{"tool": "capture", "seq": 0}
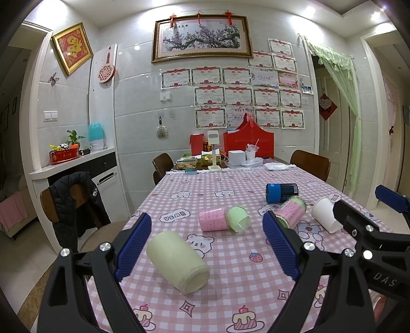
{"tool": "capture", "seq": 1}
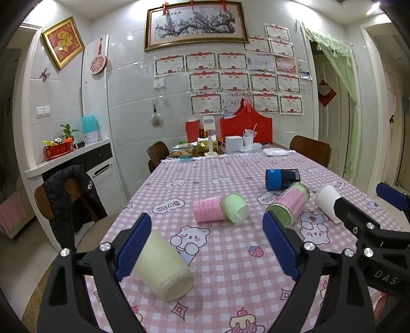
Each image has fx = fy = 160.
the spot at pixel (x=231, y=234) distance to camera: 32 centimeters
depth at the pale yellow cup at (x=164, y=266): 17 centimeters
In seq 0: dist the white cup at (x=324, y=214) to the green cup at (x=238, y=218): 24 centimeters
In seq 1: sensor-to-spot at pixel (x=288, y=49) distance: 107 centimeters
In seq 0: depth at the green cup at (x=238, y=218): 36 centimeters
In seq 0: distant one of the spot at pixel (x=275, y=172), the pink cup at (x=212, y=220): the spot at pixel (x=275, y=172)
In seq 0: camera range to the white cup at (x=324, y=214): 32 centimeters
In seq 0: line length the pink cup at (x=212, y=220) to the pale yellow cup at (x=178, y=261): 17 centimeters
